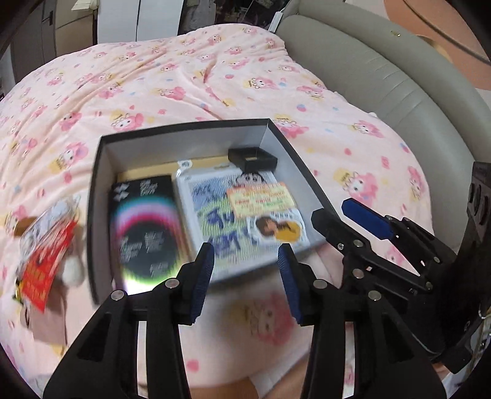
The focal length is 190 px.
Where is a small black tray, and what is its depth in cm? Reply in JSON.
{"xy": [253, 158], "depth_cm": 32.5}
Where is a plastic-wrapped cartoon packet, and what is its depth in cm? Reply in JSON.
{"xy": [245, 212], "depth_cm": 27.4}
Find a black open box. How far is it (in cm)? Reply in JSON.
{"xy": [187, 129], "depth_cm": 27.1}
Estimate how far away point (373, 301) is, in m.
0.060
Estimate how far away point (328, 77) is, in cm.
64.4
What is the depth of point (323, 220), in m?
0.137
